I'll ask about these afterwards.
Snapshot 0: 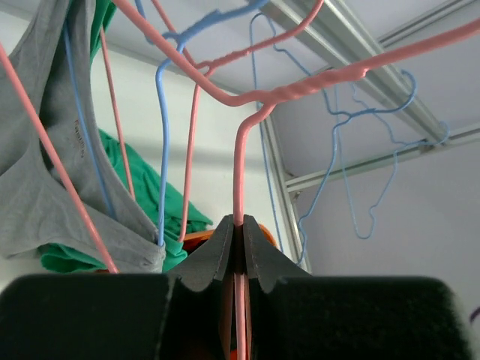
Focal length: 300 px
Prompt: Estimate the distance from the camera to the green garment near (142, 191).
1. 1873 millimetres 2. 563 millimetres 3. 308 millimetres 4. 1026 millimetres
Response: 2

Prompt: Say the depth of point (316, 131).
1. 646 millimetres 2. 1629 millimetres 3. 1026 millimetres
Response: 3

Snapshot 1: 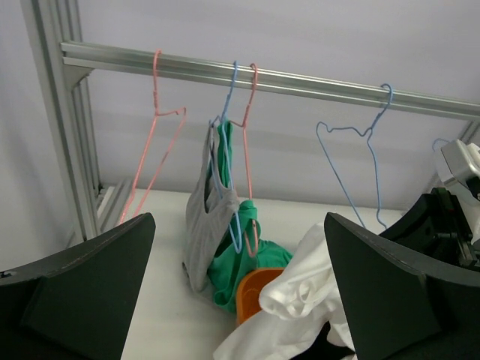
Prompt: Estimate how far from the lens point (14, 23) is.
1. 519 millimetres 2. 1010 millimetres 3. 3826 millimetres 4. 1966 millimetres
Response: 1

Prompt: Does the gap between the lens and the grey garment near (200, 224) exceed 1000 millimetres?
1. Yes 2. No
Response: 2

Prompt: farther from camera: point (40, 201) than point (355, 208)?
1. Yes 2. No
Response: 2

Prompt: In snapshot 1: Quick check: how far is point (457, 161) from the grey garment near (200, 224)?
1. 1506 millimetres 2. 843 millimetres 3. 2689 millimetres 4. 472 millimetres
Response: 4

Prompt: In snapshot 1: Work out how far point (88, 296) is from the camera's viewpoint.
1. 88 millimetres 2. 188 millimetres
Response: 1

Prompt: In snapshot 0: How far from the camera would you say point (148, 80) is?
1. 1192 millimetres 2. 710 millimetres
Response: 2

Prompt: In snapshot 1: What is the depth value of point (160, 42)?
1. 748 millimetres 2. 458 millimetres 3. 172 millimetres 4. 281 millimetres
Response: 1

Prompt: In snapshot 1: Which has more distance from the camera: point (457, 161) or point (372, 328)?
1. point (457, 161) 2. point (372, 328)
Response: 1

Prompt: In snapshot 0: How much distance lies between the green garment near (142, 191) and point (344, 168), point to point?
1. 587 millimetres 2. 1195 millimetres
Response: 1

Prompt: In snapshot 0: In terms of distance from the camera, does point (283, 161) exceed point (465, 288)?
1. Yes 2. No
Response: 1

